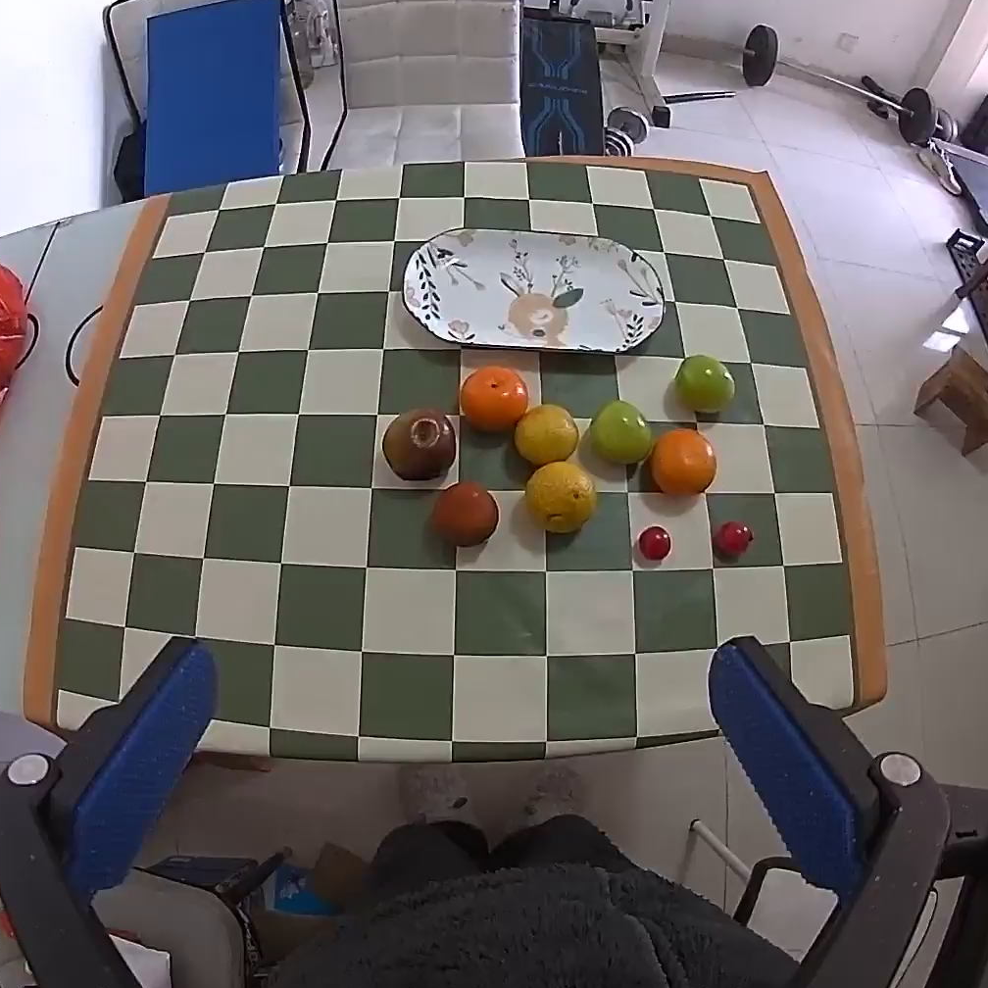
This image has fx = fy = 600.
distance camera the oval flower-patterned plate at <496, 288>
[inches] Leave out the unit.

25

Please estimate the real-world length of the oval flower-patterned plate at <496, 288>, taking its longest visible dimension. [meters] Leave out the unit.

0.28

